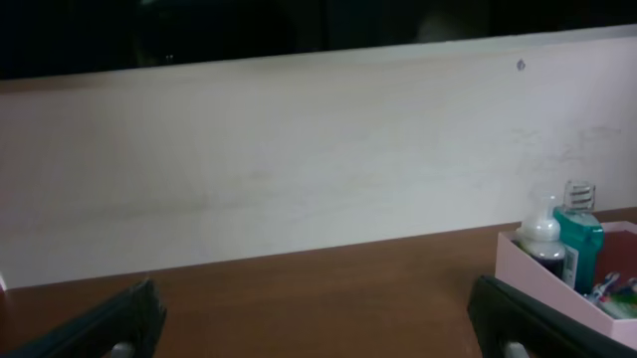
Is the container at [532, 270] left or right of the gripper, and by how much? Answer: 0.268 meters to the right.
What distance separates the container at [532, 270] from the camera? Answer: ~0.402 meters.
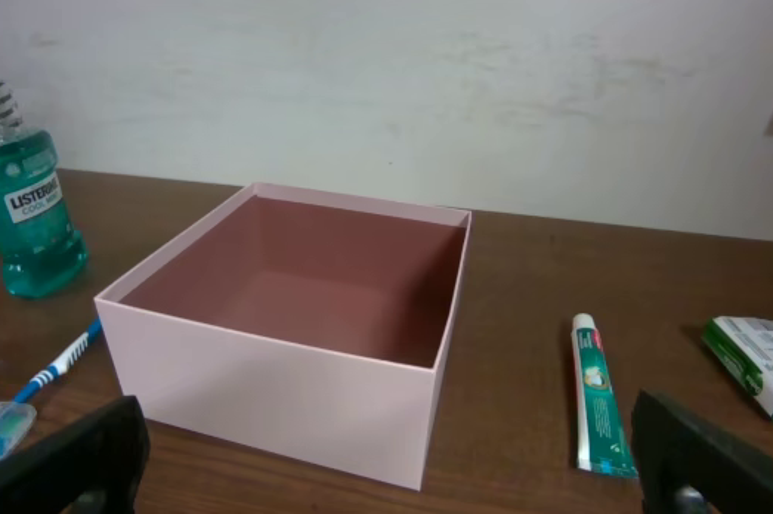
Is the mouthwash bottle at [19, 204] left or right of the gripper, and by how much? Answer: 0.288 meters to the left.
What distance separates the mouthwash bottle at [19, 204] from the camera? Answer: ~0.380 meters.
